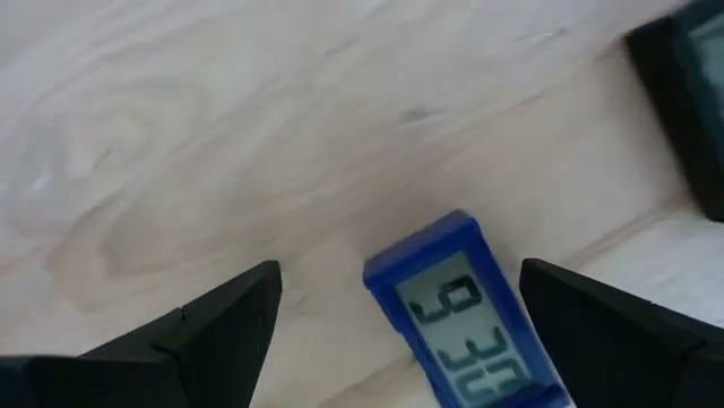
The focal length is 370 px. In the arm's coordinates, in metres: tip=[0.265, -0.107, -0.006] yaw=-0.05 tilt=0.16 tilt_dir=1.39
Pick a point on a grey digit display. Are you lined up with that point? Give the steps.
Grey digit display: pixel (470, 317)
Spot straight below the gripper: (398, 271)
Gap right in the picture ≈ 0.021 m
Gap up in the picture ≈ -0.014 m
Picture right, in the arm's axes = (cos(yaw), sin(yaw)) = (cos(-0.05), sin(-0.05)) = (0.999, -0.050)
Picture up, in the arm's axes = (-sin(yaw), cos(yaw)) = (0.050, 0.999)
Move = gap right * picture right + gap up * picture up = 0.021 * (0.999, -0.050) + (-0.014) * (0.050, 0.999) = (0.020, -0.015) m
Target = tip + move = (0.265, -0.107) + (0.020, -0.015) = (0.285, -0.122) m
Length of the move = sqrt(0.020^2 + (-0.015)^2) = 0.025 m
Lined up (within 0.02 m)? 0.025 >= 0.02, so no
